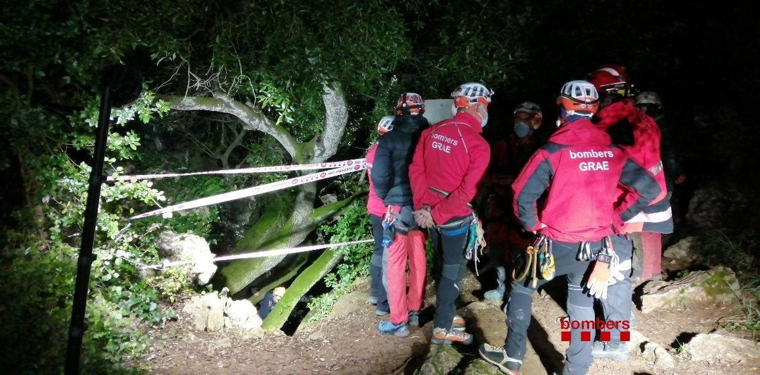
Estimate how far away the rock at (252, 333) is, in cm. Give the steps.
Endpoints: (241, 335), (264, 331)
Actual span ≈ 26.6 cm
Apparent span = √((264 − 241)² + (335 − 331)²) = 23 px
Focal length ≈ 460 px
Depth = focal length × actual span ÷ apparent span = 460 × 26.6 ÷ 23 = 532.0 cm
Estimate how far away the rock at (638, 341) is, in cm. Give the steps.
Endpoints: (630, 350), (645, 336)
Actual span ≈ 19.6 cm
Apparent span = √((645 − 630)² + (350 − 336)²) = 21 px
Depth = focal length × actual span ÷ apparent span = 460 × 19.6 ÷ 21 = 429.3 cm
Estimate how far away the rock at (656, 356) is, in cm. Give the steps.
Endpoints: (642, 346), (674, 366)
Actual span ≈ 33.7 cm
Apparent span = √((674 − 642)² + (366 − 346)²) = 38 px
Depth = focal length × actual span ÷ apparent span = 460 × 33.7 ÷ 38 = 407.9 cm
